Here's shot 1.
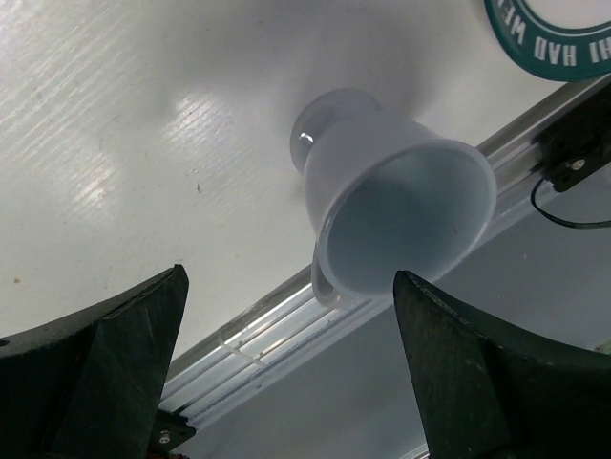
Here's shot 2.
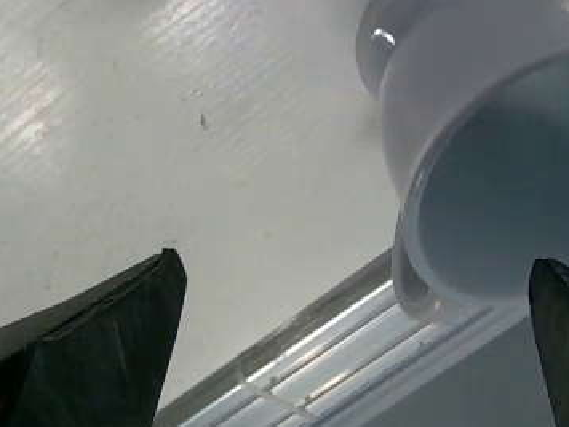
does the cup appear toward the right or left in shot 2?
Right.
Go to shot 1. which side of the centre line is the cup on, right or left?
Right.
